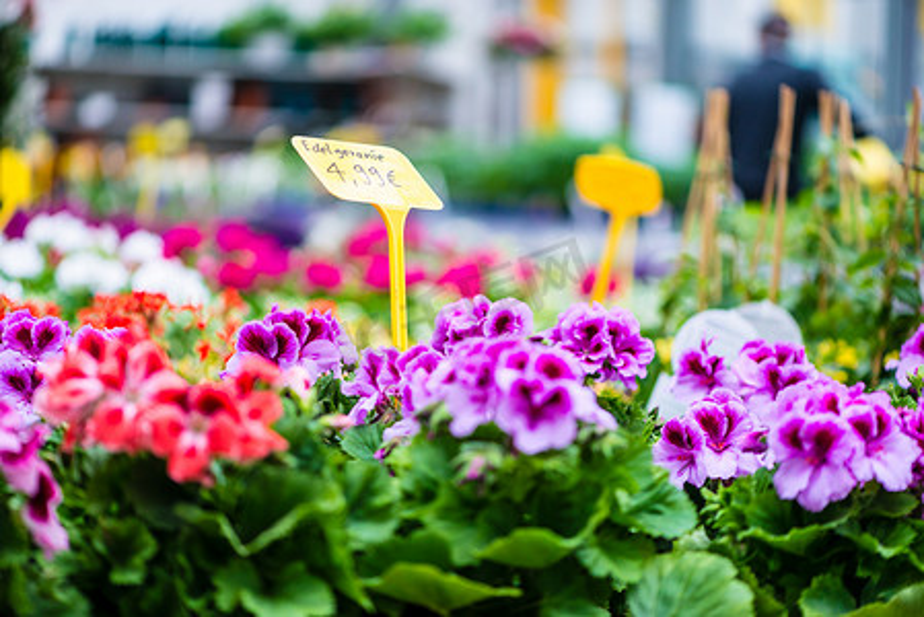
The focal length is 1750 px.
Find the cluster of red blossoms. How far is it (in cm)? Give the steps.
Position in the image: (159, 406)
Edge pixels: (46, 381), (287, 443)
Apparent size = √((287 - 46)² + (443 - 381)²) = 249 px
True size ≈ 13.1 cm
Distance = focal length · true size / apparent size = 1750 · 13.1 / 249 = 92.1 cm
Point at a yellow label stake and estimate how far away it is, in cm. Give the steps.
Position in the image: (379, 192)
Edge pixels: (348, 142), (406, 348)
Apparent size = √((406 - 348)² + (348 - 142)²) = 214 px
True size ≈ 15.0 cm
Distance = focal length · true size / apparent size = 1750 · 15.0 / 214 = 122.7 cm
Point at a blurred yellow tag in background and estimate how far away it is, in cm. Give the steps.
Position in the image: (620, 204)
Edge pixels: (603, 301), (618, 155)
Apparent size = √((618 - 603)² + (301 - 155)²) = 147 px
True size ≈ 15.1 cm
Distance = focal length · true size / apparent size = 1750 · 15.1 / 147 = 179.8 cm
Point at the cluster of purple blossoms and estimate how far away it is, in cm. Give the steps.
Position in the image: (480, 379)
Edge pixels: (357, 371), (593, 393)
Apparent size = √((593 - 357)² + (393 - 371)²) = 237 px
True size ≈ 13.3 cm
Distance = focal length · true size / apparent size = 1750 · 13.3 / 237 = 98.2 cm
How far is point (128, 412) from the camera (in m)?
0.915
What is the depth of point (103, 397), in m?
0.928
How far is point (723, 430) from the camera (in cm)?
113.1
